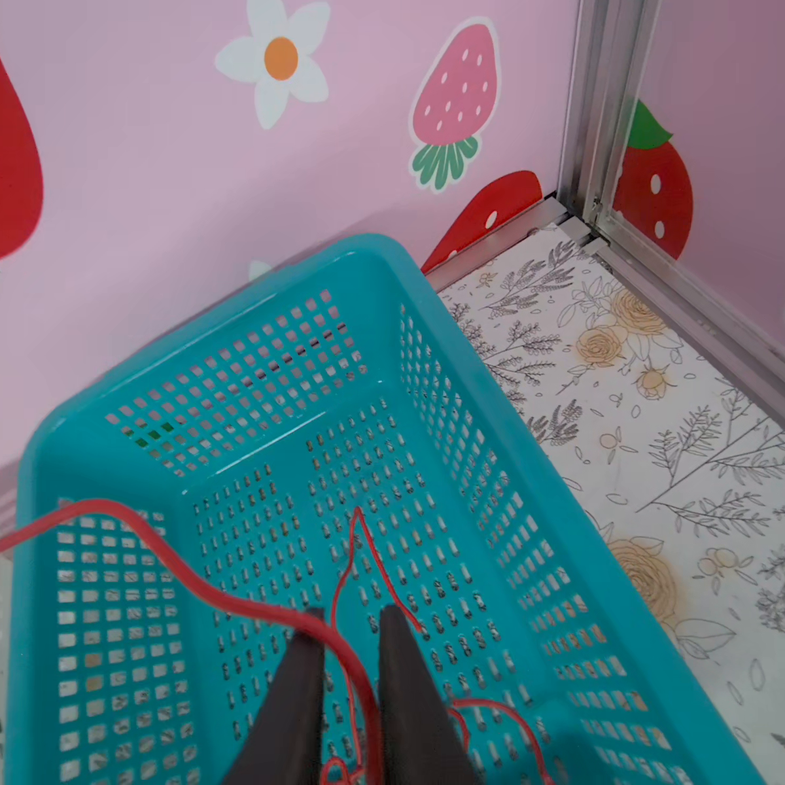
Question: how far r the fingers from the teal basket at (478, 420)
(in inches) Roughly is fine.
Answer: 5 inches

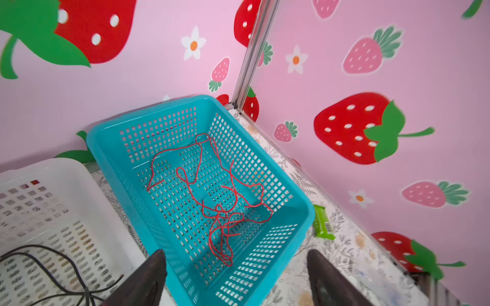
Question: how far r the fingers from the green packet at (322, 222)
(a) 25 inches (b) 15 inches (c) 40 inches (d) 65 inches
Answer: b

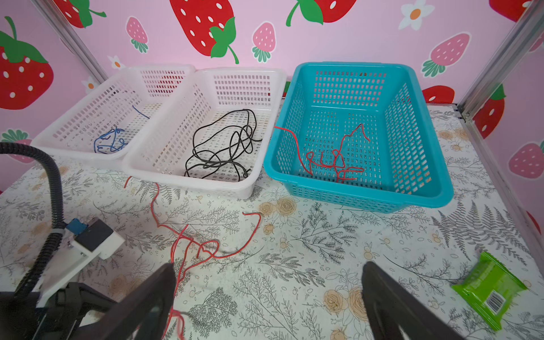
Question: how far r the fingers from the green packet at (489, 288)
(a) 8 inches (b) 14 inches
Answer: b

